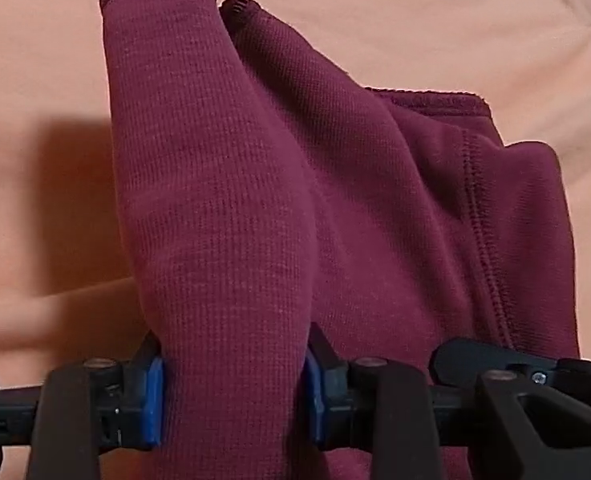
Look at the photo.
Has point 380,39 got more than 0.6 meters of space between it and the camera?

No

If you measured from the camera, would point 212,177 or point 64,132 be closer? Reply in plain English.

Point 212,177 is closer.

Taking 0.2 meters as the threshold, is point 212,417 beyond it from the camera?

No

Which is nearer in depth, point 43,254 or point 206,417? Reply in plain English.

It's point 206,417.

Would point 568,95 be more than 0.19 meters from the camera in this shot?

Yes

